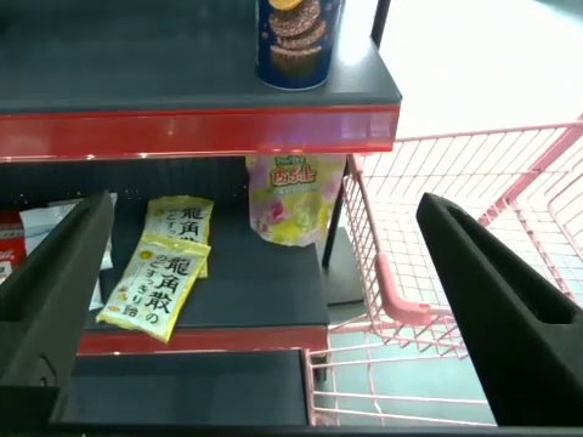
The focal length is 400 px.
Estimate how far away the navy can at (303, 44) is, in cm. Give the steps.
Actual size ~ 6.1 cm
Opposite edges: (259, 44), (334, 44)
Apparent size = 334 - 259 = 75 px
Depth = focal length * actual size / apparent size = 400 * 6.1 / 75 = 32.5 cm
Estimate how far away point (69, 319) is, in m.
0.093
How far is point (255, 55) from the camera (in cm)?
39.7
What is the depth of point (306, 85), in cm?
34.6
